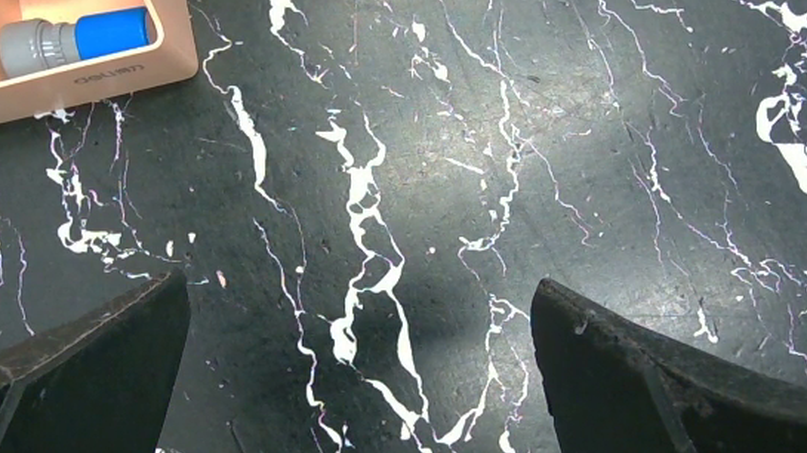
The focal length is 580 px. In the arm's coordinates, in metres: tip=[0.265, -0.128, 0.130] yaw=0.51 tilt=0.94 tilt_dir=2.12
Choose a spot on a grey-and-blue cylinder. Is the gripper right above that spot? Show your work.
Grey-and-blue cylinder: at (34, 46)
Where the gripper would land: (374, 276)
Error right in the image: about -0.145 m
Error up in the image: about 0.099 m
Image right, in the arm's axes = (cos(yaw), sin(yaw)) = (cos(0.51), sin(0.51)) = (0.873, 0.488)
Image up, in the arm's axes = (-sin(yaw), cos(yaw)) = (-0.488, 0.873)
Move = error right * image right + error up * image up = -0.145 * (0.873, 0.488) + 0.099 * (-0.488, 0.873) = (-0.175, 0.016) m
Target = tip + move = (0.265, -0.128) + (-0.175, 0.016) = (0.090, -0.112) m
Distance to move = sqrt((-0.175)^2 + 0.016^2) = 0.176 m
Lined up (within 0.02 m)? 0.176 >= 0.02, so no
